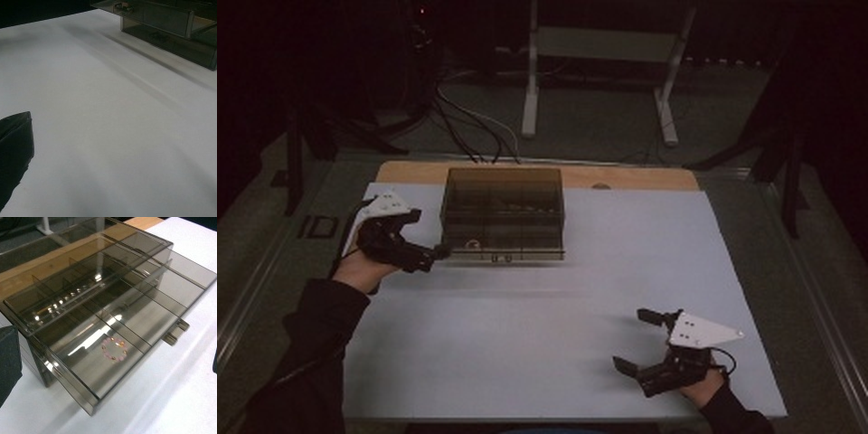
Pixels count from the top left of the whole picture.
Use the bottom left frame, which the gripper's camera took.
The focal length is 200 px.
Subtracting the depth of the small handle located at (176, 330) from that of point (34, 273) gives 3 inches.
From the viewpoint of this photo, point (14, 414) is 8 inches away.
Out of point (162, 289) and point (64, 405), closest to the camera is point (64, 405).
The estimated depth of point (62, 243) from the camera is 11 inches.
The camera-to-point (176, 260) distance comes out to 11 inches.
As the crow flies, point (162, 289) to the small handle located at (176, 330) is 5 inches.
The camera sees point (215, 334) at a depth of 12 inches.
